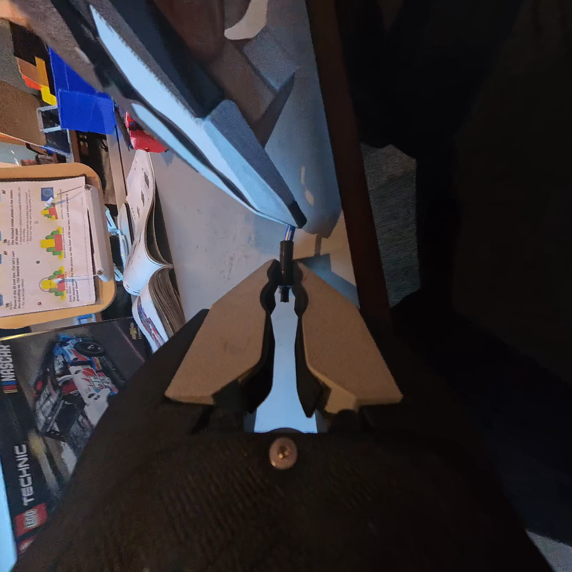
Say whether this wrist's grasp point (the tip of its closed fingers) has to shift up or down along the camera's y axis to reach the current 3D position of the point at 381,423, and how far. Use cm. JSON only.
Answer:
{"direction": "down", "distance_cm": 4.9}

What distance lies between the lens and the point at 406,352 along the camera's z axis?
77mm

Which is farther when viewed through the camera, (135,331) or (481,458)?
(135,331)

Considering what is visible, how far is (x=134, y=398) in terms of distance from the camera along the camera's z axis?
6.4 cm

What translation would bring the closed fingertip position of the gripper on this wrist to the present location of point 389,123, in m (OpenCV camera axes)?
(0.088, -0.122, 0.050)

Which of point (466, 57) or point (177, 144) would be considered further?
point (466, 57)

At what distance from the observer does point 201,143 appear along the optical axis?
10.0 cm

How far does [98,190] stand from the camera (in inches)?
21.24

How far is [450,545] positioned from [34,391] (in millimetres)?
714

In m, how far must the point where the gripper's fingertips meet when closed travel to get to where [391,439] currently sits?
0.112

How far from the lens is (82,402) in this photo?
0.529m

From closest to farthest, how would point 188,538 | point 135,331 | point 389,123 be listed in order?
point 188,538 < point 389,123 < point 135,331

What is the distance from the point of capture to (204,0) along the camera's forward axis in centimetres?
8.2

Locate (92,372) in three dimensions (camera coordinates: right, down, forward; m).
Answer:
(-0.439, 0.197, 0.543)

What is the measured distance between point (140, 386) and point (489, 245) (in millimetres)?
204

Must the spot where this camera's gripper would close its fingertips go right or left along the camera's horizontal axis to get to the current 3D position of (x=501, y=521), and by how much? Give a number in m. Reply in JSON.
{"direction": "right", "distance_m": 0.040}

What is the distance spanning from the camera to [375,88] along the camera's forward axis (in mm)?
204

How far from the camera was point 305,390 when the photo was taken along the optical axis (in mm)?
76

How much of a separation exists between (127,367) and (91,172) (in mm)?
461

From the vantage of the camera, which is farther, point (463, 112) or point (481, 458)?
point (463, 112)

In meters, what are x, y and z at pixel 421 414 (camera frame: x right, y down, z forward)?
(0.034, 0.032, 0.061)

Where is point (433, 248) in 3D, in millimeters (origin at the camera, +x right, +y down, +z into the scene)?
(117, -30, 191)

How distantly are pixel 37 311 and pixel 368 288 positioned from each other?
65.2 cm

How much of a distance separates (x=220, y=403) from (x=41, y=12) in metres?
0.154

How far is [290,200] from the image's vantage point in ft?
0.388

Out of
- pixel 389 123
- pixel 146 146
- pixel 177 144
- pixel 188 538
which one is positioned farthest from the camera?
pixel 146 146
